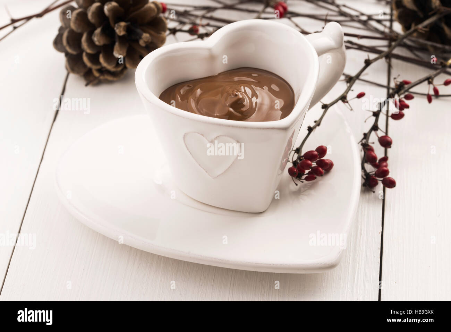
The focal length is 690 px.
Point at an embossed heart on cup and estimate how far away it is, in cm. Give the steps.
Position in the image: (212, 152)
Opposite edges: (183, 140), (234, 161)
Span in the image = √((234 − 183)² + (161 − 140)²) = 55 px
Real span ≈ 2.6 cm
Depth = focal length × real span / span in the image = 690 × 2.6 / 55 = 32.6 cm
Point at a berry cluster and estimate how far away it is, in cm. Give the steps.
Position in the image: (311, 165)
Opposite edges: (290, 176), (327, 152)
Span in the image = √((327 − 290)² + (176 − 152)²) = 44 px
Real span ≈ 2.3 cm
Depth = focal length × real span / span in the image = 690 × 2.3 / 44 = 36.1 cm
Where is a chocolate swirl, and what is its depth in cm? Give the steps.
Position in the image: (235, 95)
Opposite edges: (160, 94), (293, 97)
Span in the image = √((293 − 160)² + (97 − 94)²) = 133 px
Real span ≈ 6.4 cm
Depth = focal length × real span / span in the image = 690 × 6.4 / 133 = 33.2 cm
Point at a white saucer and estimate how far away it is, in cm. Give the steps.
Position in the image: (195, 228)
Opposite edges: (56, 181), (351, 221)
Span in the image = √((351 − 56)² + (221 − 181)²) = 298 px
Real span ≈ 15.3 cm
Depth = focal length × real span / span in the image = 690 × 15.3 / 298 = 35.4 cm
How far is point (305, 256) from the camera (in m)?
0.33
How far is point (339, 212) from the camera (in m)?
0.35
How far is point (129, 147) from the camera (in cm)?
39.0
